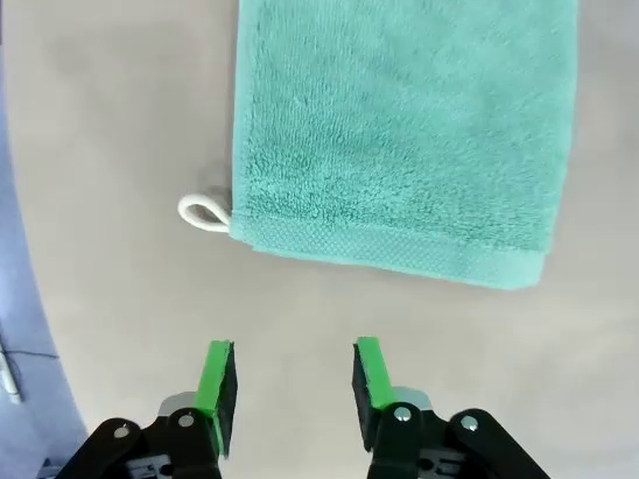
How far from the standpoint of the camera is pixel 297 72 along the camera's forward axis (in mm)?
187

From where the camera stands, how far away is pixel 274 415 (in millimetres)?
272

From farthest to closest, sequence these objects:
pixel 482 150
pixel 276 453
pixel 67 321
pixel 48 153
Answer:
pixel 276 453 > pixel 67 321 > pixel 48 153 > pixel 482 150

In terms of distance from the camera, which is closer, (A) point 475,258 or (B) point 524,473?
(B) point 524,473

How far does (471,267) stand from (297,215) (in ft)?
0.300

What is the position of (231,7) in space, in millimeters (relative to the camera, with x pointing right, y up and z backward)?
(-42, 114, -183)

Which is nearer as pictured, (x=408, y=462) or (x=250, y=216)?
(x=408, y=462)

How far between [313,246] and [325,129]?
6.0 centimetres

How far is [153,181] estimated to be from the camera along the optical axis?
0.217 m

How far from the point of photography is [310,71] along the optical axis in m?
0.186

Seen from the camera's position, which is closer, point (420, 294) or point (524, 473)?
point (524, 473)

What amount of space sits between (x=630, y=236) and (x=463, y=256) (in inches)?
4.88

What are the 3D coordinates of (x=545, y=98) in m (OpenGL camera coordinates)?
(0.109, 0.068, -0.176)

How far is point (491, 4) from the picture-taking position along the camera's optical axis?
0.166 m

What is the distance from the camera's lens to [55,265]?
0.240 meters

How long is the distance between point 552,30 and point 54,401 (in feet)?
6.358

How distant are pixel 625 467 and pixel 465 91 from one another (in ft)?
1.279

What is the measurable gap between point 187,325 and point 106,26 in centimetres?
18.3

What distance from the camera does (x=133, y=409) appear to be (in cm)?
28.1

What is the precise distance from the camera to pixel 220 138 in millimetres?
207

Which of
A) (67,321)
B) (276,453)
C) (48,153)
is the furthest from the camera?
(276,453)

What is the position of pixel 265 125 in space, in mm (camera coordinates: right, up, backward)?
(-26, 55, -198)

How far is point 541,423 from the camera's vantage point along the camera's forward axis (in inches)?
10.56
